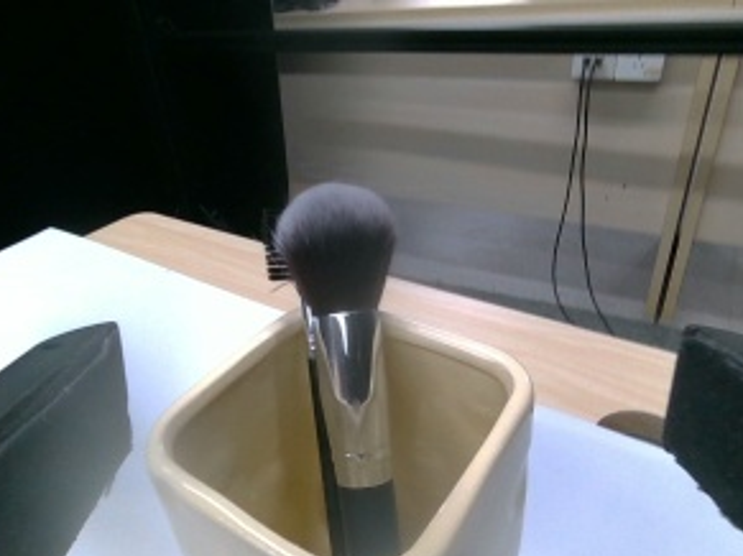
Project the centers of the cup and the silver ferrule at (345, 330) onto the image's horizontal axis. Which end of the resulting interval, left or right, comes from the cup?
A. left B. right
A
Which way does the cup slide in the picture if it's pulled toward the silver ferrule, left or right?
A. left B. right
B
